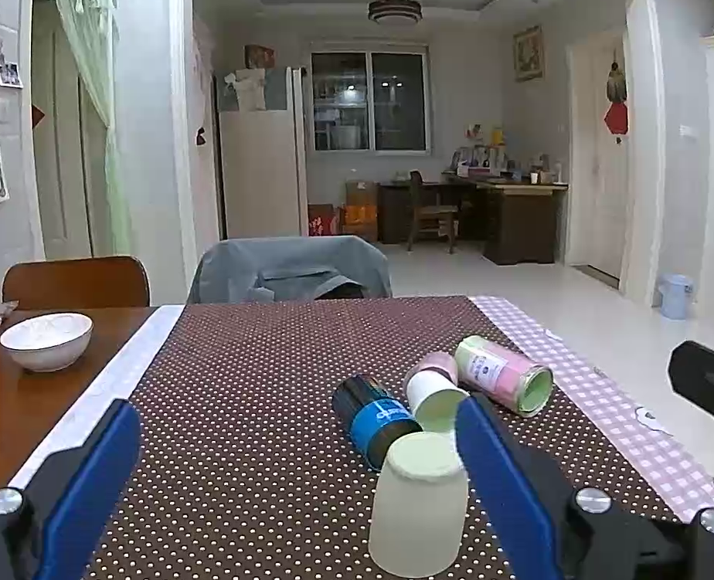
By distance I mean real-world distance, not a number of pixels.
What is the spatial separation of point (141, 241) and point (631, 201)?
3558 mm

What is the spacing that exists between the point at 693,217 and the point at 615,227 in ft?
3.12

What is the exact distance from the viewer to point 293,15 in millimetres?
4721

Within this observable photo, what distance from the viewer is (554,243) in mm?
4384

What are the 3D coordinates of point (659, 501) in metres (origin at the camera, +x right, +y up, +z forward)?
(0.324, -0.218, 0.388)

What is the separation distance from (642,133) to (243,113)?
11.078 feet

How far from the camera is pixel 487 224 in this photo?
4.64m

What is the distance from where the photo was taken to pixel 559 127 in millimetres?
4251

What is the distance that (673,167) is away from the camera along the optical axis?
2.86m

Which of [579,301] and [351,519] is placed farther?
[579,301]

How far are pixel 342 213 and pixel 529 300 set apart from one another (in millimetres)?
2625

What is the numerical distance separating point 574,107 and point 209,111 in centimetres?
330.5

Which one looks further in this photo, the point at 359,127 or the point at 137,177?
the point at 359,127

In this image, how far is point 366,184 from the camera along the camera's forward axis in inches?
213.74

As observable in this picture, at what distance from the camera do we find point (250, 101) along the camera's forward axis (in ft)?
13.04

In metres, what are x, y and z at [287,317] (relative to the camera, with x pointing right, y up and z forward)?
(-0.135, -0.055, 0.925)

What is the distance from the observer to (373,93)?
5296mm

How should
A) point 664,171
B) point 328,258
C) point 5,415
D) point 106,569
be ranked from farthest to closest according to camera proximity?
point 664,171, point 328,258, point 5,415, point 106,569

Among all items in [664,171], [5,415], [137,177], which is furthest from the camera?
[664,171]

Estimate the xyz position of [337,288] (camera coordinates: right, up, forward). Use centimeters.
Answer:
(-5.1, 0.4, 125.0)

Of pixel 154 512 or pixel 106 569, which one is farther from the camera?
pixel 154 512

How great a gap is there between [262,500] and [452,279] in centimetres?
355.1

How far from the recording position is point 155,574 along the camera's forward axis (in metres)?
0.32
